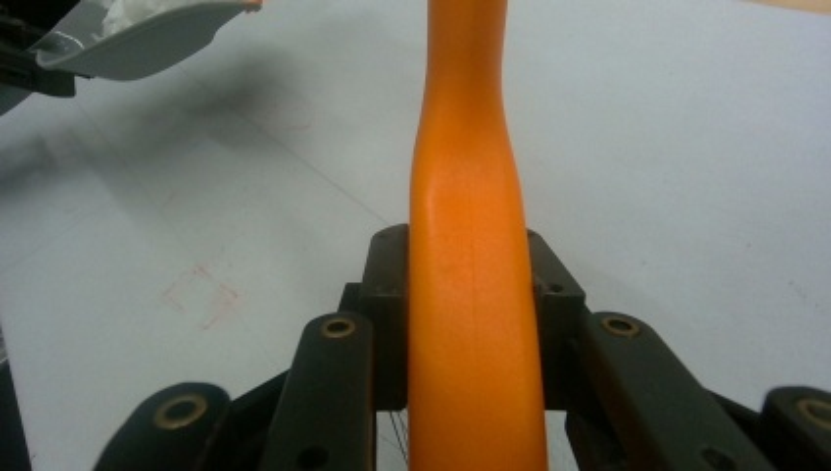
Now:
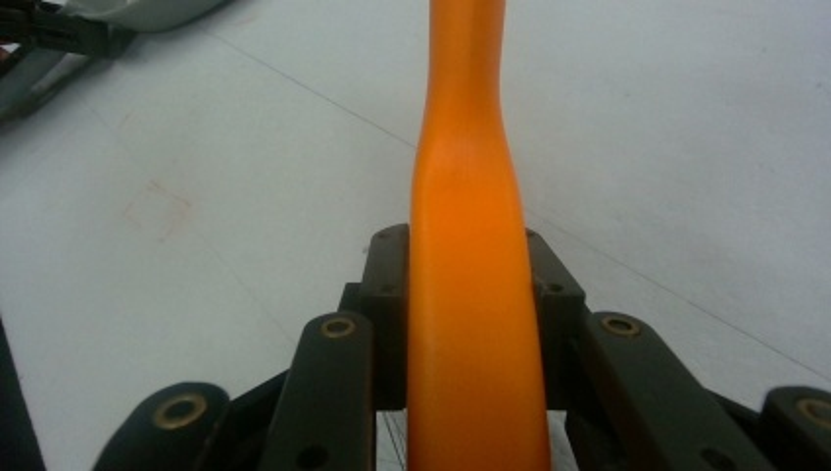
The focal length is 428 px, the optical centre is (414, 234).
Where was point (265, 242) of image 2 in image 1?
hidden
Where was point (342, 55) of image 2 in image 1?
[392, 179]
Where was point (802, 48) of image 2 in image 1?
[774, 248]
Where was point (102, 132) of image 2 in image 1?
[146, 206]
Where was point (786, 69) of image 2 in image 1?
[765, 263]
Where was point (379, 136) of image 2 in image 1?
hidden
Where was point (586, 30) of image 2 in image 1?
[608, 199]
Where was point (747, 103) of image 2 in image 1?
[737, 285]
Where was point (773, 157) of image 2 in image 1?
[760, 336]
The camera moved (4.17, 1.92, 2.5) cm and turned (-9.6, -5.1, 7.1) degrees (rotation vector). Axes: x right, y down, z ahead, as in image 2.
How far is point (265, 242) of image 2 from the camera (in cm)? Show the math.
Same point in image 1: hidden, so can't triangulate
Depth ≈ 19.0 cm
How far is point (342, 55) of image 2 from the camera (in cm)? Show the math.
Same point in image 1: (392, 179)
Lens distortion: small
Corrected for the turn = (392, 179) rotated by (9.6, 5.1, -7.1) degrees = (419, 105)
Disparity in x = 419 - 342 = 77 px
Pixels from centre = 419 - 414 = 5 px
Depth = (focal length × move right - pixels from centre × move ahead) / disparity = (428 × 4.17 - 5 × 2.5) / 77 = (1784.76 - 12.5) / 77 = 1772.26 / 77 = 23.0 cm
